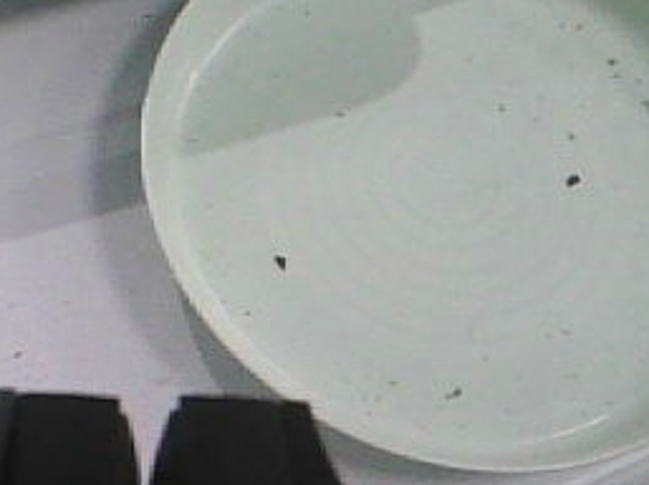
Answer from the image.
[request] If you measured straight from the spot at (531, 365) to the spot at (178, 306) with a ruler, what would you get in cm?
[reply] ~9.9 cm
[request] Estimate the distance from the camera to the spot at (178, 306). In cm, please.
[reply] ~35.1 cm
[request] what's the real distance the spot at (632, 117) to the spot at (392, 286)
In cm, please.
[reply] ~9.8 cm
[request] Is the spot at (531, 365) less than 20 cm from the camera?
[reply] no
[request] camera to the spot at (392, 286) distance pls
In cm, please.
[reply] ~35.9 cm
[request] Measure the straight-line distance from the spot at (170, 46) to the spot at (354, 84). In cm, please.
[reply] ~6.0 cm
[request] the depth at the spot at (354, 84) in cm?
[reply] ~38.5 cm
